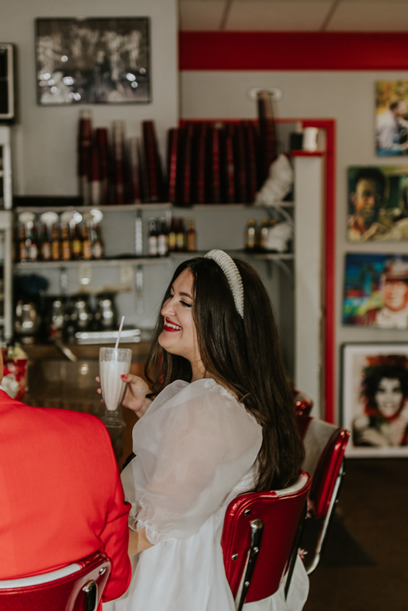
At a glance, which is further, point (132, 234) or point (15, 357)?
point (132, 234)

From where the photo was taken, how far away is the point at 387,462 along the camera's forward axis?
6656mm

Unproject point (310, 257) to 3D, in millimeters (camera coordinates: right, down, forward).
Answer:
(666, -302, 5382)

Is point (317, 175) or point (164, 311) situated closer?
point (164, 311)

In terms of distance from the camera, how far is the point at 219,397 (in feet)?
6.89

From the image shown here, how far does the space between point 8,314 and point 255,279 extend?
128 inches

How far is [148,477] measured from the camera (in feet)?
6.86

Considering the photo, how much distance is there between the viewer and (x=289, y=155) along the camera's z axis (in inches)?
216

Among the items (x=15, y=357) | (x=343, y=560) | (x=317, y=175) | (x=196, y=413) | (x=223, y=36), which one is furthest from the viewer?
(x=223, y=36)

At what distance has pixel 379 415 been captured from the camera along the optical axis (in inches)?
265

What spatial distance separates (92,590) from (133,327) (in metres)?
4.31

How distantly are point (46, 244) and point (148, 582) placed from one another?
3.75 m

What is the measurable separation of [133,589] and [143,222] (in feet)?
13.1

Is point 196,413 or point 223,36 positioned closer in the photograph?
point 196,413

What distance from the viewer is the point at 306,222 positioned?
5.36 meters

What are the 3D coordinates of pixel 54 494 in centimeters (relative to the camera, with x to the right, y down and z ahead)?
(-28, 36, 160)

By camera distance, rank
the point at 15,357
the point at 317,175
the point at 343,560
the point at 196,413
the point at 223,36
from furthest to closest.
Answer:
the point at 223,36
the point at 317,175
the point at 343,560
the point at 15,357
the point at 196,413

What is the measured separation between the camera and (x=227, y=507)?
6.78 ft

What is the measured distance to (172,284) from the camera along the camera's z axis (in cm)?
237

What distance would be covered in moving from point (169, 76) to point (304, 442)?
3.54 m

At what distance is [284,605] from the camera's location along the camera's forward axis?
2403 millimetres

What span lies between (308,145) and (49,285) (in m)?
1.99

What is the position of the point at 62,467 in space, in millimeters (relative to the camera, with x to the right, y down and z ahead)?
(-274, 314, 1631)
